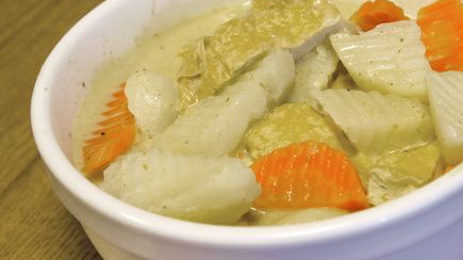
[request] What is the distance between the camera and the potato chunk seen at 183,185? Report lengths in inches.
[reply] 13.6 in
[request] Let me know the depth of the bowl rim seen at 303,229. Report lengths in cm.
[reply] 32.1 cm
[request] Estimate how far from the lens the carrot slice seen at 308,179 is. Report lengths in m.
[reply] 0.361 m
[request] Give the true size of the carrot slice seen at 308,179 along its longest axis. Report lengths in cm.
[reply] 3.5 cm
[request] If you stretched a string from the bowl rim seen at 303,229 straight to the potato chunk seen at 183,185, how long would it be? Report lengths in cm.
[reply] 4.6 cm
